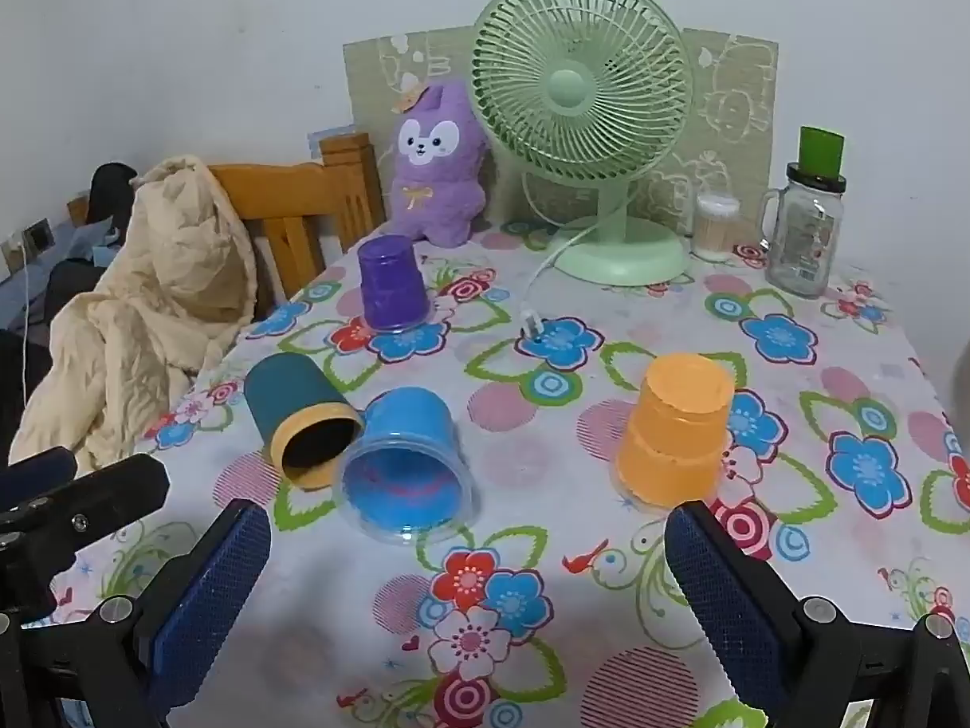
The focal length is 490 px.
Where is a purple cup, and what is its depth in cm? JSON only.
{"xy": [390, 282], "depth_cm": 44.0}
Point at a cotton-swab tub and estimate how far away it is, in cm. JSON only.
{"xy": [714, 223], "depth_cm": 51.0}
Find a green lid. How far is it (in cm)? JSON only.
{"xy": [821, 151], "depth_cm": 37.1}
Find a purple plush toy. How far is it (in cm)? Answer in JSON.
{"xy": [433, 171], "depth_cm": 57.7}
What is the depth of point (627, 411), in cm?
34.7
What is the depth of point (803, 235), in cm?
42.0
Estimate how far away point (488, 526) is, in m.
0.28
